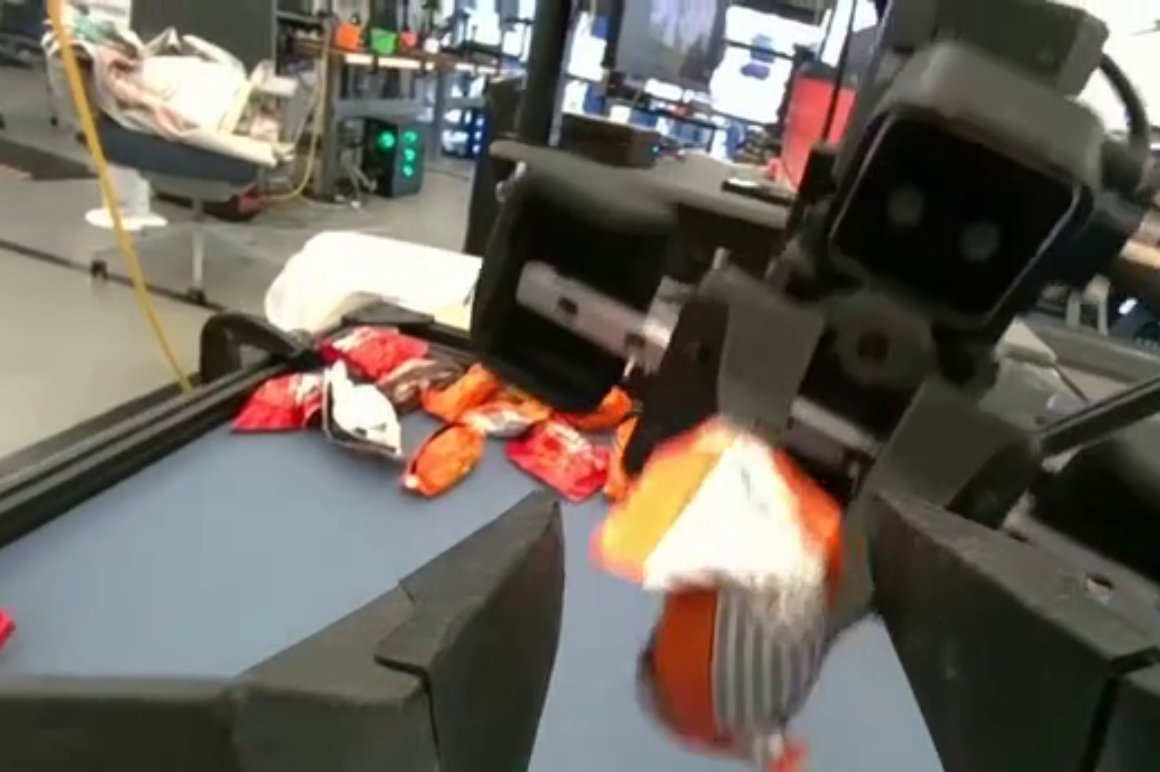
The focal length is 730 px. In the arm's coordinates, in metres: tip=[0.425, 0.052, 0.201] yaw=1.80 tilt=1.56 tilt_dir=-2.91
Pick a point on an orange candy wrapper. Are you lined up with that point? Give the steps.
Orange candy wrapper: at (451, 450)
Where the gripper would land, going straight down: (715, 536)
Error right in the image: about -0.108 m
Error up in the image: about 0.343 m
Image right, in the arm's axes = (cos(yaw), sin(yaw)) = (cos(1.80), sin(1.80)) = (-0.227, 0.974)
Image up, in the arm's axes = (-sin(yaw), cos(yaw)) = (-0.974, -0.227)
Move = error right * image right + error up * image up = -0.108 * (-0.227, 0.974) + 0.343 * (-0.974, -0.227) = (-0.310, -0.183) m
Goal = tip + move = (0.425, 0.052) + (-0.310, -0.183) = (0.115, -0.131) m
Distance to move = sqrt((-0.310)^2 + (-0.183)^2) = 0.360 m
Lined up (within 0.02 m)? 0.360 >= 0.02, so no
